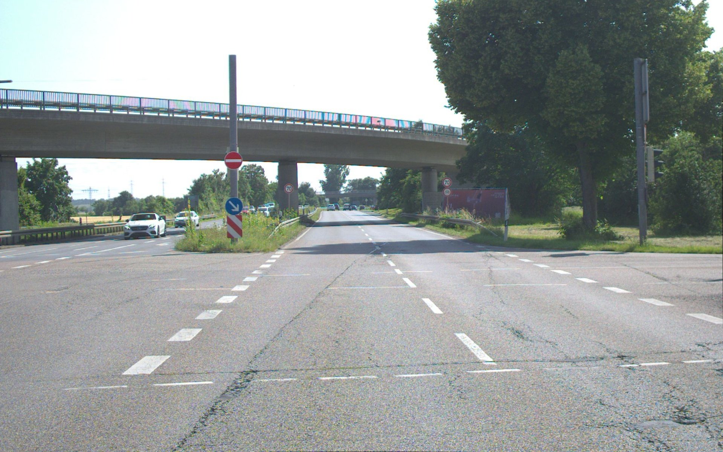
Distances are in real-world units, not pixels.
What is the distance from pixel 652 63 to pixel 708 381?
32.8 m

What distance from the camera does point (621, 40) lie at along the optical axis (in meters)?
49.8

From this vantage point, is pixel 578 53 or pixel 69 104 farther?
pixel 69 104

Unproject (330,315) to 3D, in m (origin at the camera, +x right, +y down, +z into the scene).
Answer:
(-0.40, 1.30, 17.86)

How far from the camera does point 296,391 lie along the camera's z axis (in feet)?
34.9

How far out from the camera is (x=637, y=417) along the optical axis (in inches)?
370

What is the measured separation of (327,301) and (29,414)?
11.3 metres

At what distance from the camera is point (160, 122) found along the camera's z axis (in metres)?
75.5

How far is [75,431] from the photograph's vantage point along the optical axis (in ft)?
28.3

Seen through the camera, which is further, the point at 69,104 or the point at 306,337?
the point at 69,104

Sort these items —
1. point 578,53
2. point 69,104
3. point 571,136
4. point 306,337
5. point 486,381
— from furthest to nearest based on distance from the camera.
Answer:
point 69,104 → point 571,136 → point 578,53 → point 306,337 → point 486,381

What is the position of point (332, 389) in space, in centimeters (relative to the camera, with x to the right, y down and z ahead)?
(-22, 138, 1068)

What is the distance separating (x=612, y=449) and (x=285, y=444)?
2060 millimetres

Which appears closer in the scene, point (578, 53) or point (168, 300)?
point (168, 300)

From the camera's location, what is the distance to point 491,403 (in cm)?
998

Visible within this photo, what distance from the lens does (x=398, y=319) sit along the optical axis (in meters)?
17.3

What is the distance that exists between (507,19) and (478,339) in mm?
39584

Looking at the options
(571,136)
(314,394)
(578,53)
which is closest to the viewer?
(314,394)

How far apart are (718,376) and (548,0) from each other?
4047cm

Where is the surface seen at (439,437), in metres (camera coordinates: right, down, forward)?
(0.54, 1.43, 8.59)

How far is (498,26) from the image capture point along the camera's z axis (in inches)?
2047

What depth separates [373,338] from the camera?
582 inches

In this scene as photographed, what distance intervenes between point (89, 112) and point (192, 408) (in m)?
62.0
